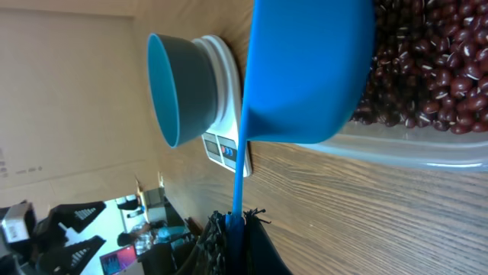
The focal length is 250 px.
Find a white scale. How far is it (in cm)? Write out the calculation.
Pixel: (221, 137)
Edge pixels: (213, 35), (227, 168)
Span in pixels = sqrt((227 - 213)^2 + (168 - 35)^2) = 134 px
Physical span ≈ 21.5 cm
Distance = focal length * physical span / span in pixels = 250 * 21.5 / 134 = 40.1 cm
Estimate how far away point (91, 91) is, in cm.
101.2
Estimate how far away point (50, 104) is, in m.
0.946
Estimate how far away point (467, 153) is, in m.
0.097
